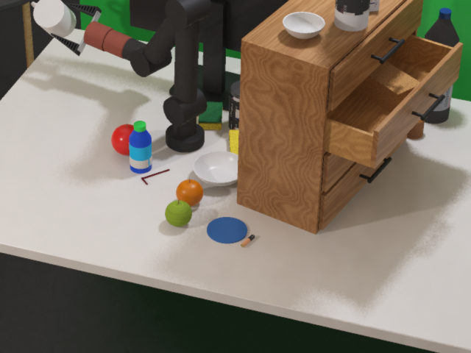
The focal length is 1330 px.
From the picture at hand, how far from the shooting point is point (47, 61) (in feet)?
12.079

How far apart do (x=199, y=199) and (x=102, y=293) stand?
3.913ft

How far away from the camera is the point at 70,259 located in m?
3.003

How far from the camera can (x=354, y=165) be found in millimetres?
3131

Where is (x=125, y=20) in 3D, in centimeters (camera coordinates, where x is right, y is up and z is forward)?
(-32.5, 46.0, 394.2)

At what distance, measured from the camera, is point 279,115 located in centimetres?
296.7

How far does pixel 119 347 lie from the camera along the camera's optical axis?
13.279ft

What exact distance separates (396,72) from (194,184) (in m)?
0.541

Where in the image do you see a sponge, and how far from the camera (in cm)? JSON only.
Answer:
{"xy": [212, 116], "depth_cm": 343.0}

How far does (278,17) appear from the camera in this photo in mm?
3000

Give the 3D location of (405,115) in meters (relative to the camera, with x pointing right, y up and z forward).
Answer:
(0.380, 0.137, 2.973)

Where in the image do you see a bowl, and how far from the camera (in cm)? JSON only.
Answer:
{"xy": [217, 168], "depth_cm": 328.8}

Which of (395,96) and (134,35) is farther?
(134,35)

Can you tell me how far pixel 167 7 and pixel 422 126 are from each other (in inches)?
29.33

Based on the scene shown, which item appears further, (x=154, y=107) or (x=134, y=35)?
(x=134, y=35)

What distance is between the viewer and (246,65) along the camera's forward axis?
9.653ft

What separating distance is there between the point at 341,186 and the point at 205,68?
0.615 meters

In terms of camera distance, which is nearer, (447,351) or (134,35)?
(447,351)

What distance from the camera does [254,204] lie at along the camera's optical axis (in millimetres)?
3151
